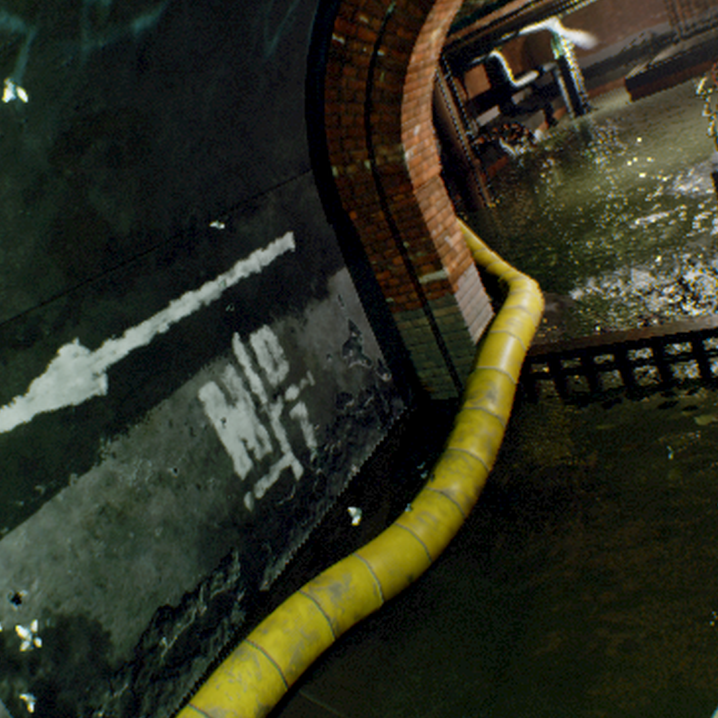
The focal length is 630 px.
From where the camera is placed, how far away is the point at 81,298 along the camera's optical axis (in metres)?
3.57

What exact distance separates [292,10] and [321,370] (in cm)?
285

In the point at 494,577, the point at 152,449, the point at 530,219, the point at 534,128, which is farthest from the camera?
the point at 534,128

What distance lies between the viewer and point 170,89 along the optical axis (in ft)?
12.4

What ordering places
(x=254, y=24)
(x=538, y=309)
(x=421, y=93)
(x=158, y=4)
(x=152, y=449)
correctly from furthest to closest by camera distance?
1. (x=538, y=309)
2. (x=421, y=93)
3. (x=254, y=24)
4. (x=152, y=449)
5. (x=158, y=4)

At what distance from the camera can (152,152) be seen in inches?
151

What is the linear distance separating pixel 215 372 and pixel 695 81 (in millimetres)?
35406

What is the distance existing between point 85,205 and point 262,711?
3.14m

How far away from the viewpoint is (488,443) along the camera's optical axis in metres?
5.38

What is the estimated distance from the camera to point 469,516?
5396 mm

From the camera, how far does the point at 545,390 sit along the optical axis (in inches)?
271

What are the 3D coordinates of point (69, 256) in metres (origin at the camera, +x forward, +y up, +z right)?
(3.47, 0.60, -1.69)

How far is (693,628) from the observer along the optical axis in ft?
13.1

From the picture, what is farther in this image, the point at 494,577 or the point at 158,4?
the point at 494,577

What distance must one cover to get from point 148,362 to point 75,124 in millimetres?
1513

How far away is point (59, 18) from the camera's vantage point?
2.80 meters

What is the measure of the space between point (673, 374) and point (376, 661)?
4112mm

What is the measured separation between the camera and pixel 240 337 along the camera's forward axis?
4708 millimetres

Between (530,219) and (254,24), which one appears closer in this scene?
(254,24)

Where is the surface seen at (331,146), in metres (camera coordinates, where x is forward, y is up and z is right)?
(5.74, 1.98, -0.28)

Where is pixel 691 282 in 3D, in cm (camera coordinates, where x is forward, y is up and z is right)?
(2044, 242, 1000)

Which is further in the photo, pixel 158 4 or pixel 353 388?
pixel 353 388

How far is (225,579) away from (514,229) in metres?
29.0
